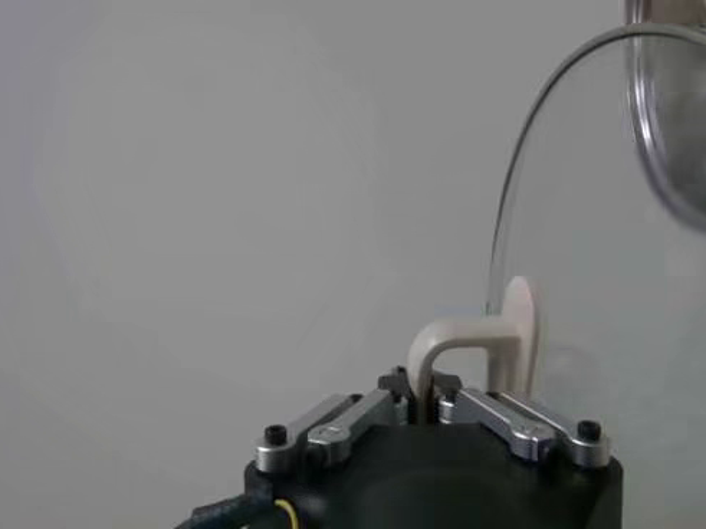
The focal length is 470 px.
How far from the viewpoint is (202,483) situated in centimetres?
70.0

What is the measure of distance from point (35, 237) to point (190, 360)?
0.897 feet

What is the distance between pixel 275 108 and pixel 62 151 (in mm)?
301

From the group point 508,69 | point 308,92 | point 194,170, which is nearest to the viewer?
point 508,69

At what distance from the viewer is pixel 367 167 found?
0.578m

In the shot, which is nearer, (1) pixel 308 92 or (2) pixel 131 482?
(1) pixel 308 92

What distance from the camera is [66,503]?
0.750 metres

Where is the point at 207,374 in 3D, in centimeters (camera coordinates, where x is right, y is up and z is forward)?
(-19.9, -15.2, 66.9)

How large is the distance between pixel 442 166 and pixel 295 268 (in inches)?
8.87

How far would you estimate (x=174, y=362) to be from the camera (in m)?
0.676

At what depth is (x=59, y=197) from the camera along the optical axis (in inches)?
26.38

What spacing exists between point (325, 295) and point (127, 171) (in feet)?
1.009

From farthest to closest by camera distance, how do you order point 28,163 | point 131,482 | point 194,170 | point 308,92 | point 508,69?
1. point 131,482
2. point 28,163
3. point 194,170
4. point 308,92
5. point 508,69

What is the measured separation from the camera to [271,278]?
626mm

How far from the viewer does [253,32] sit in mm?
582

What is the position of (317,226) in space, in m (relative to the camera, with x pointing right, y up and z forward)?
(-0.044, 0.048, 0.603)

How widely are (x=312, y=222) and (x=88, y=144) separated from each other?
318mm

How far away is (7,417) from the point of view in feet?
2.434

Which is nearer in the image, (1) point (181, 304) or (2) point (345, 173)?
(2) point (345, 173)

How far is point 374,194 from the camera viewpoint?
582 mm

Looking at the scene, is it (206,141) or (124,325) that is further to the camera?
(124,325)

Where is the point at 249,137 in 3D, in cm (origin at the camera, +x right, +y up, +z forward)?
(-12.8, 15.8, 60.3)

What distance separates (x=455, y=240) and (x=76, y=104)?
1.705ft
